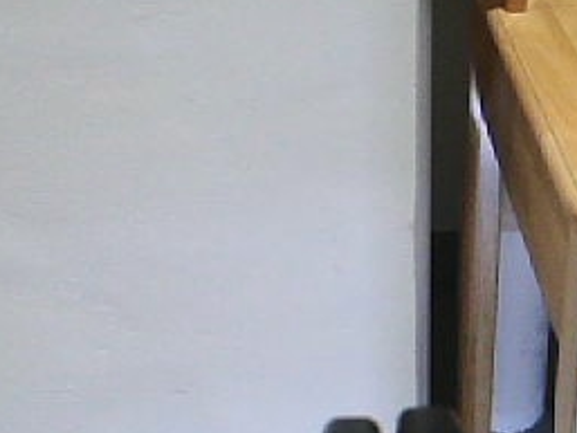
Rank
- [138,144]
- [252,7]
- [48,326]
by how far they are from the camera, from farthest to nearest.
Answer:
[48,326]
[138,144]
[252,7]

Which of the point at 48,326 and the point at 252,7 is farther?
the point at 48,326

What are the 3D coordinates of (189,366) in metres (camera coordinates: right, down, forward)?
(-0.083, 0.129, 0.961)

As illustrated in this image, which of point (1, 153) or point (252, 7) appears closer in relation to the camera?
point (252, 7)

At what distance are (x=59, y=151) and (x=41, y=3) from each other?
0.116 metres

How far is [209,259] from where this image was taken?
908mm

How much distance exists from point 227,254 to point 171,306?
68mm

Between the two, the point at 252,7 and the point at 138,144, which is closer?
the point at 252,7

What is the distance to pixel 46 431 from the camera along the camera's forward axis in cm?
99.6

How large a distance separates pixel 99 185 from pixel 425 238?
265 mm

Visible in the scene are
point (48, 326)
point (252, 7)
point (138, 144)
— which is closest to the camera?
point (252, 7)

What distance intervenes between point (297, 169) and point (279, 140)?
0.029m

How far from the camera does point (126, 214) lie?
0.887 metres

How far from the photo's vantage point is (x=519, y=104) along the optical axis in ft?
2.300

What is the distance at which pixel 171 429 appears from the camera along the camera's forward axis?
3.266 ft

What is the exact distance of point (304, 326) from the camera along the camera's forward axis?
3.084 feet

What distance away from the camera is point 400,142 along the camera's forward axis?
85.2cm

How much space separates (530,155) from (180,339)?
0.386m

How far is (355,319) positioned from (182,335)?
145mm

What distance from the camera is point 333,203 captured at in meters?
0.880

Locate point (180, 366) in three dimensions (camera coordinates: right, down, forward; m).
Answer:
(-0.091, 0.129, 0.961)

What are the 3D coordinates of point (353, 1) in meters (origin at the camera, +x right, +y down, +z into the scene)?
(0.047, -0.155, 0.797)

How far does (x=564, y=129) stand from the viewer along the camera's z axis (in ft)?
2.085
